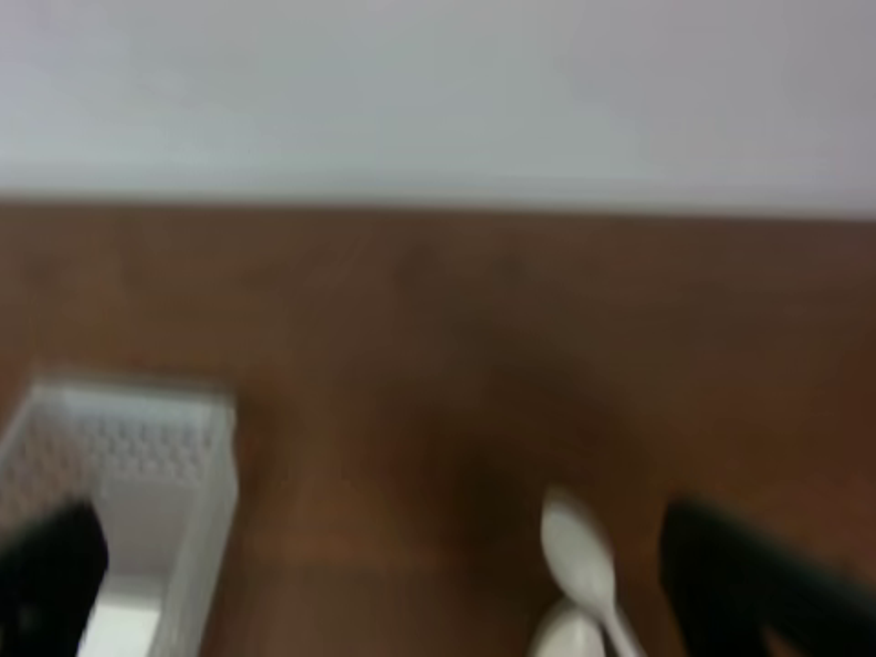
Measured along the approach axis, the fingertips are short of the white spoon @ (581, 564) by 0.20 m.
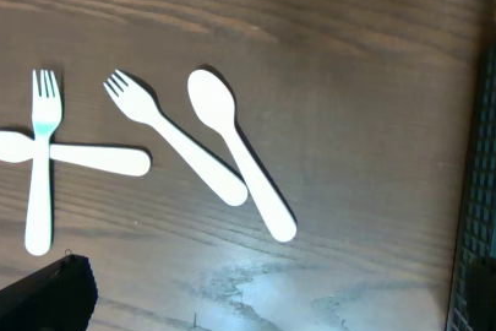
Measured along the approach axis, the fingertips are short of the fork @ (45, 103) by 0.26 m.
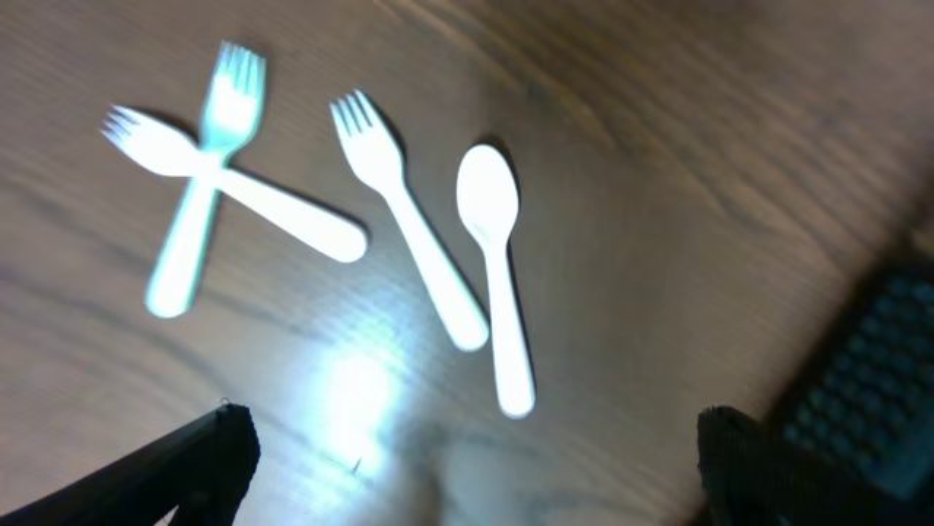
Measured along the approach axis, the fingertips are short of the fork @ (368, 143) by 0.19 m.
